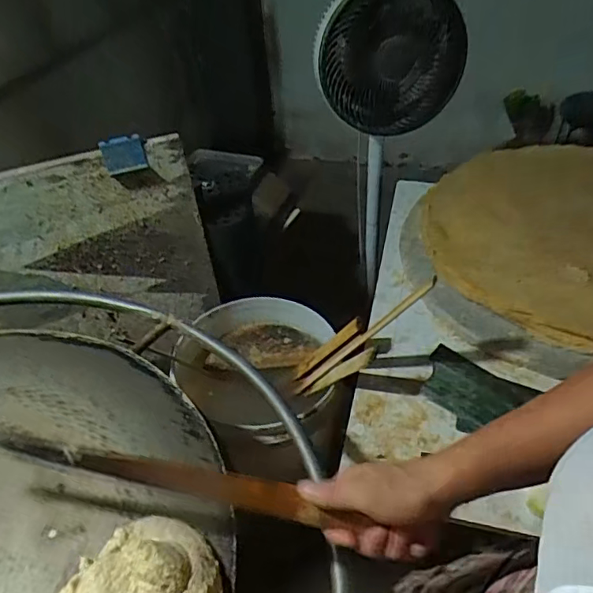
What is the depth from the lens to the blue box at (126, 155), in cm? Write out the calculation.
Opposite edges: (103, 160), (145, 149)
Actual size across the line of sight ≈ 7.3 cm
Size in pixels = √((145 - 103)² + (160 - 149)²) = 43 px
Focal length ≈ 520 px
Depth = focal length · actual size / size in pixels = 520 · 7.3 / 43 = 88.3 cm
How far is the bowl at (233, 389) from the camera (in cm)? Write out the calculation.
Opposite edges: (180, 387), (332, 388)
Actual size across the line of sight ≈ 26.6 cm
Size in pixels = √((332 - 180)² + (388 - 387)²) = 152 px
Depth = focal length · actual size / size in pixels = 520 · 26.6 / 152 = 91.0 cm
